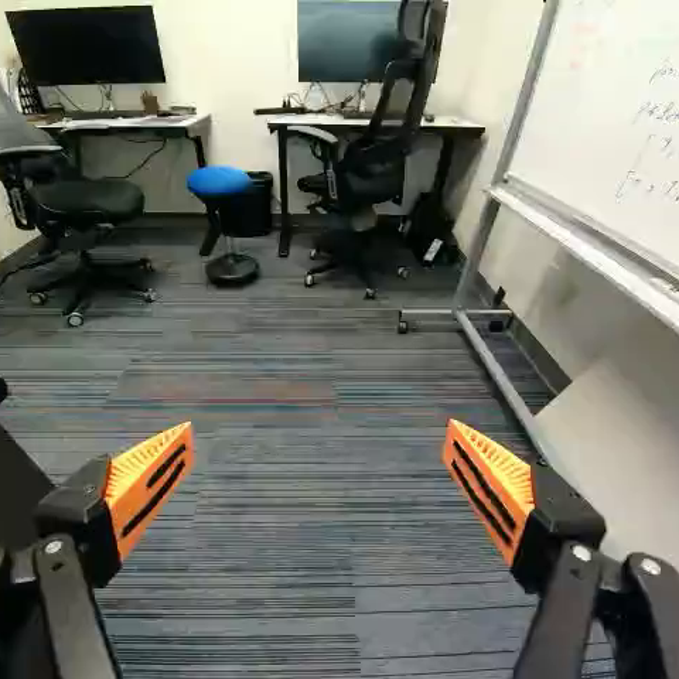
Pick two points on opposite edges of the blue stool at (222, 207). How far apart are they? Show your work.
True span: about 60.5 cm
Edges: (220, 165), (228, 285)
Span in the image = sqrt((228 - 220)^2 + (285 - 165)^2) = 120 px
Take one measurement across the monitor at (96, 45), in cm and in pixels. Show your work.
True span: about 80.2 cm
Edges: (17, 48), (158, 44)
Span in the image = sqrt((158 - 17)^2 + (48 - 44)^2) = 141 px
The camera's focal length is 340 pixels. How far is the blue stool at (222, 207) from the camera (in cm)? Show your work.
Depth = focal length * true span / span in the image = 340 * 60.5 / 120 = 171.4 cm
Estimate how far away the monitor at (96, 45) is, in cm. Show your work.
Depth = focal length * true span / span in the image = 340 * 80.2 / 141 = 193.4 cm
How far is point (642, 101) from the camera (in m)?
0.695
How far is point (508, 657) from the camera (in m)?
0.747
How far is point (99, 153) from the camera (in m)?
2.391
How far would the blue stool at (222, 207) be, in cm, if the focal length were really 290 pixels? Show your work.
Depth = focal length * true span / span in the image = 290 * 60.5 / 120 = 146.2 cm
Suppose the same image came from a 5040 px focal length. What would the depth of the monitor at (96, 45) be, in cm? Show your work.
Depth = focal length * true span / span in the image = 5040 * 80.2 / 141 = 2866.7 cm
